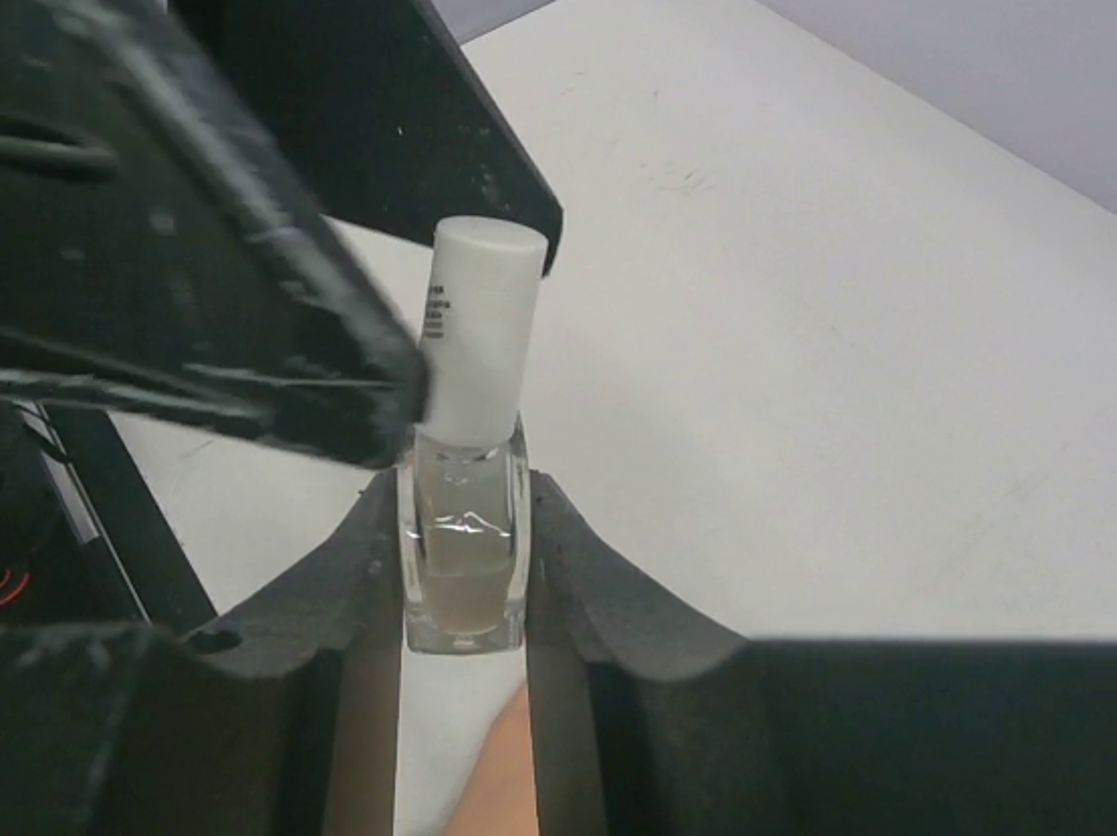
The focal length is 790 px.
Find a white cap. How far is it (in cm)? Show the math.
Pixel: (486, 262)
Edge pixels: (463, 445), (494, 219)
Span in the image = sqrt((494 - 463)^2 + (445 - 219)^2) = 228 px
Actual span: about 3.3 cm
Distance = focal length * actual span / span in the image = 790 * 3.3 / 228 = 11.4 cm
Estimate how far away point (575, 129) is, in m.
0.681
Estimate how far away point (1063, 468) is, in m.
0.488
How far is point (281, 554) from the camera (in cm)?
48.2
